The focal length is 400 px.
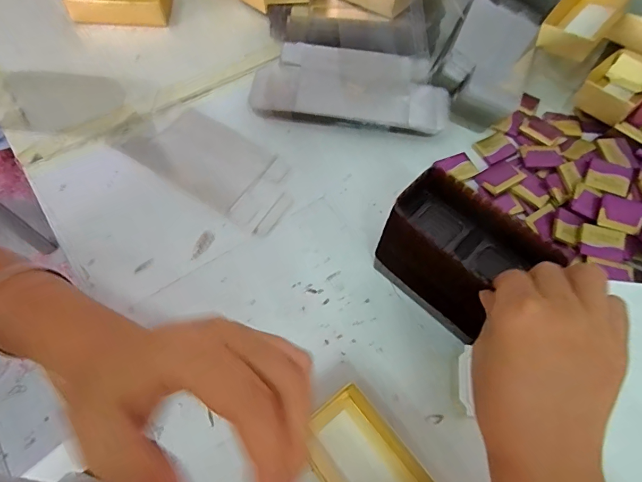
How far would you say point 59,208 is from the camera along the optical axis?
379mm

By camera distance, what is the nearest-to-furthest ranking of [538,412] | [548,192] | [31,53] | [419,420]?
[538,412]
[419,420]
[548,192]
[31,53]

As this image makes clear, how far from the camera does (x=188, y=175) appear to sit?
1.323 ft

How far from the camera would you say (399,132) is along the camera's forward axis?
1.374 ft

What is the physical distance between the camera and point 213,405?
14.3 centimetres

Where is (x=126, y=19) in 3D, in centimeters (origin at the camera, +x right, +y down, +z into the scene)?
(-24.0, -27.3, 49.1)

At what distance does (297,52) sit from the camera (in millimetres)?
430

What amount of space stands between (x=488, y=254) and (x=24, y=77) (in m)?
0.521

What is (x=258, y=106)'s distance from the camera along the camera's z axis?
0.422 metres

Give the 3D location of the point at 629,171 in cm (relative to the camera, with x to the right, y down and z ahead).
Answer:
(30.3, -6.9, 39.1)

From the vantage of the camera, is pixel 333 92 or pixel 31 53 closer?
pixel 333 92

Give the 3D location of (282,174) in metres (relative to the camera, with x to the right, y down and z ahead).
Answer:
(-0.040, -0.069, 0.410)

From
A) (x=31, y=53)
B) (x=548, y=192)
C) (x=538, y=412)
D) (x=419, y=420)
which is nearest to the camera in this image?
(x=538, y=412)

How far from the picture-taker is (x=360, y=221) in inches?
15.48

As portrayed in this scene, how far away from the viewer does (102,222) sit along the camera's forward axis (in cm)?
37.8

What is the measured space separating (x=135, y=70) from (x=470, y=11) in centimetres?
39.0

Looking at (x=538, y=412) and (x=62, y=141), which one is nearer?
(x=538, y=412)

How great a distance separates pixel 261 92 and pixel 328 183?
0.408 feet

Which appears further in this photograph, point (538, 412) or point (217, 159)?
point (217, 159)

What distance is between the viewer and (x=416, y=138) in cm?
42.2

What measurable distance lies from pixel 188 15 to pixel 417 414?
54.2 centimetres

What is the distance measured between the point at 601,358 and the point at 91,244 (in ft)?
1.276

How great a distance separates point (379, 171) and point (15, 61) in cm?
43.8
